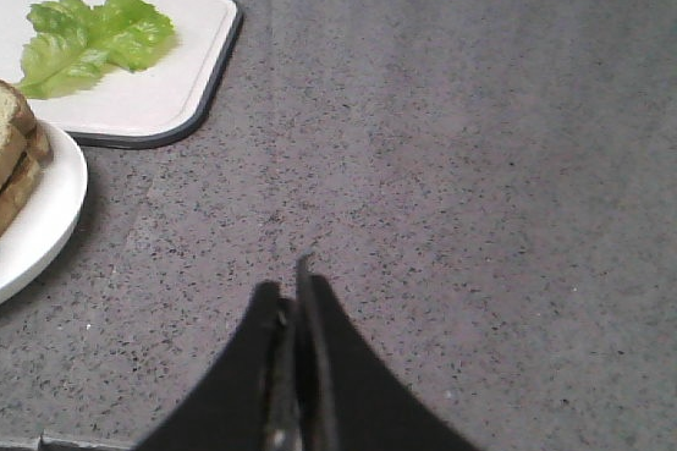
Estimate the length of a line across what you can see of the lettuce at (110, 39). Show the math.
Physical size ≈ 12.1 cm
Edges: (22, 53), (174, 29)
Size in pixels = √((174 − 22)² + (53 − 29)²) = 154 px
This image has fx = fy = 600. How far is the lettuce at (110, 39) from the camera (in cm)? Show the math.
Depth = focal length × physical size ÷ size in pixels = 600 × 12.1 ÷ 154 = 47.1 cm
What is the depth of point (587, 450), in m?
0.26
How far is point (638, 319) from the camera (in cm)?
31.5
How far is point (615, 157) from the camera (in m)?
0.42
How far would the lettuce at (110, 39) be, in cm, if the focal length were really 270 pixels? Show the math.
Depth = focal length × physical size ÷ size in pixels = 270 × 12.1 ÷ 154 = 21.2 cm
